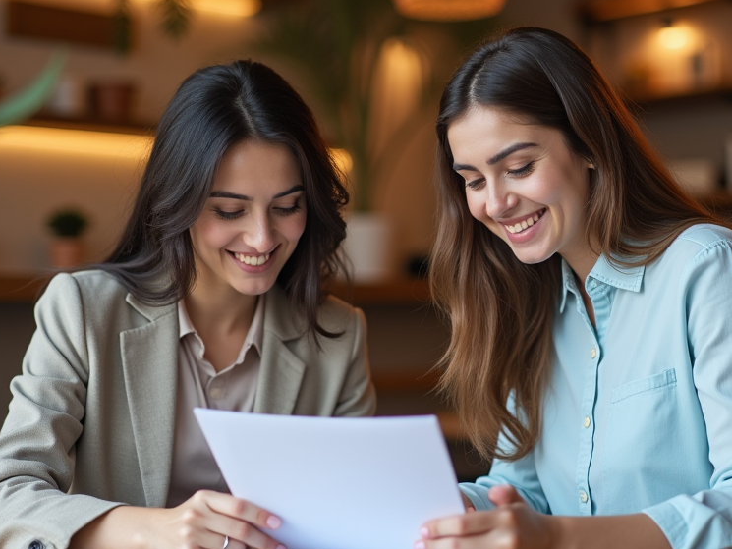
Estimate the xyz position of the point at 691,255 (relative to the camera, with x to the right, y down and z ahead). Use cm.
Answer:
(42, -2, 140)

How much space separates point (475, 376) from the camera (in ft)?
5.58

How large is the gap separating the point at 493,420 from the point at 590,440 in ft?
0.61

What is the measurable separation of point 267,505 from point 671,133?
15.8 feet

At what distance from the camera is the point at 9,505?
55.9 inches

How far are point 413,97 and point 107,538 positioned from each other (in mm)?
4687

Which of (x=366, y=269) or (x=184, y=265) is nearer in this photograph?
(x=184, y=265)

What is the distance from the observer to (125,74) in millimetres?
4626

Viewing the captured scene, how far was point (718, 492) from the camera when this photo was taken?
1196 millimetres

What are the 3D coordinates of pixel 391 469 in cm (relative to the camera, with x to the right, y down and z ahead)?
(3, 20, 111)

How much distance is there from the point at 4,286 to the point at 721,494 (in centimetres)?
300

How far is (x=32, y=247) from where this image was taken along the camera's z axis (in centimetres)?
432

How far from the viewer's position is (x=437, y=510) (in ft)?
3.70

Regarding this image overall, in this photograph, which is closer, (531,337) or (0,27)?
(531,337)

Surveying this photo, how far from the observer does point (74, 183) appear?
447cm

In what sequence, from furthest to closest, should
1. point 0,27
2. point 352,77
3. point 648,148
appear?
point 352,77 > point 0,27 > point 648,148

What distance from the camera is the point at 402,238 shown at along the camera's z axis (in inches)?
230

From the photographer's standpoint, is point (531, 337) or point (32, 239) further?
point (32, 239)

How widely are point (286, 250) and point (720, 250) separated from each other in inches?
29.0

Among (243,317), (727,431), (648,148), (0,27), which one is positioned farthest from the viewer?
(0,27)

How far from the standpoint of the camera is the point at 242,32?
16.8 ft

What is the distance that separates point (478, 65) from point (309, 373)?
64 cm

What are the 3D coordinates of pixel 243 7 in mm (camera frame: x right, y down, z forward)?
(-578, -1259, 5097)
